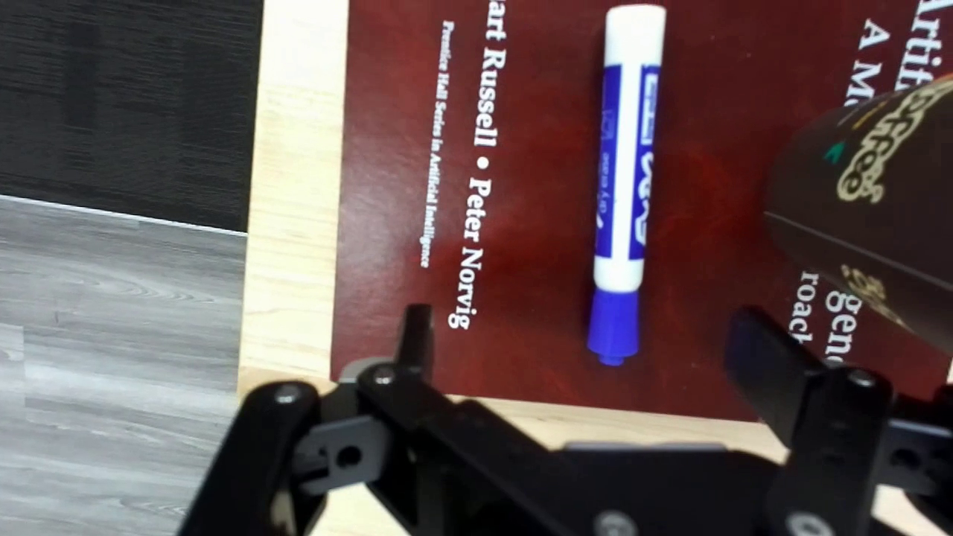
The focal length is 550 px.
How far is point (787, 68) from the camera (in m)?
0.19
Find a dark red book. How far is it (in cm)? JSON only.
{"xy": [704, 222], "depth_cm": 20.5}
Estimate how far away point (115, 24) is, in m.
1.05
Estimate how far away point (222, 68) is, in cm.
106.9
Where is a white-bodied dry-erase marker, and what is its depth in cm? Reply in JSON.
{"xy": [622, 179], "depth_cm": 18.6}
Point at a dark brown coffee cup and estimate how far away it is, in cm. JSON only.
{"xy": [867, 201], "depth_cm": 13.7}
